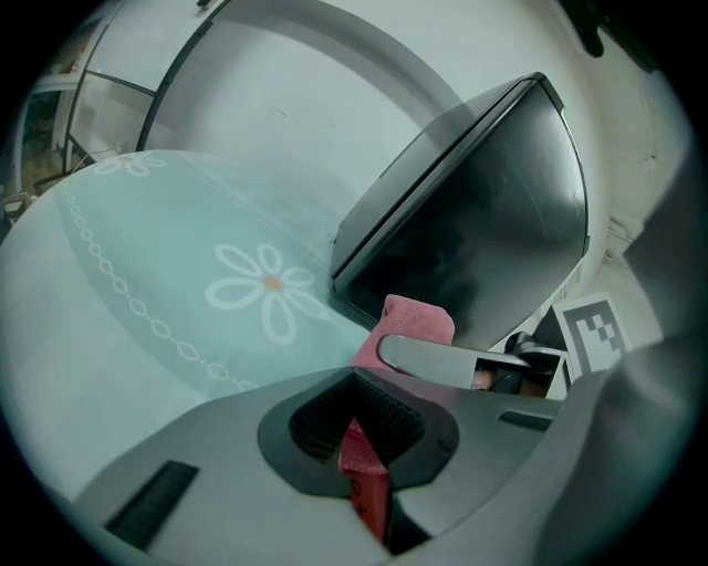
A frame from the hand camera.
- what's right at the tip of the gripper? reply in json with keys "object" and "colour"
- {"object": "soft-looking piece with a rounded end", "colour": "pinkish red"}
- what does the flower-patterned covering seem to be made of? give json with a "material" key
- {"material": "fabric"}
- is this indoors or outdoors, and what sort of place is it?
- indoors, in a room with pale walls
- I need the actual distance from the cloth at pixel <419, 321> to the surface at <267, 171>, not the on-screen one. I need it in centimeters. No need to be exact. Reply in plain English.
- Around 80 centimeters.
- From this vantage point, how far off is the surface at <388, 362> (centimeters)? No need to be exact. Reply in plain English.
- Roughly 12 centimeters.
